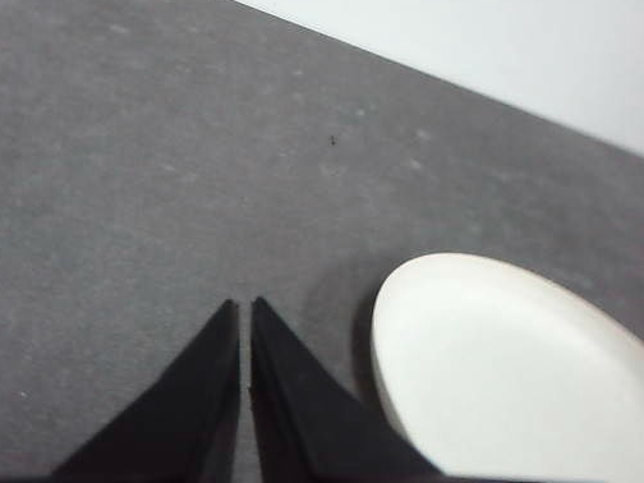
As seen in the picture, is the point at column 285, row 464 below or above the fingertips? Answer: In the picture, the point at column 285, row 464 is below the fingertips.
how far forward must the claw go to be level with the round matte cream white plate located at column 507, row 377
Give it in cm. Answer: I'd say 15.1 cm.
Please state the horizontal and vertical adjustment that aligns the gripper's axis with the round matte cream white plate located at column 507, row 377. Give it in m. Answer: The in-plane displacement from the gripper axis to the round matte cream white plate located at column 507, row 377 amounts to 0.140 m right and 0.140 m down.
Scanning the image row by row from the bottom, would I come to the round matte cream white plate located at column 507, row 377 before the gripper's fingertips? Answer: Yes.
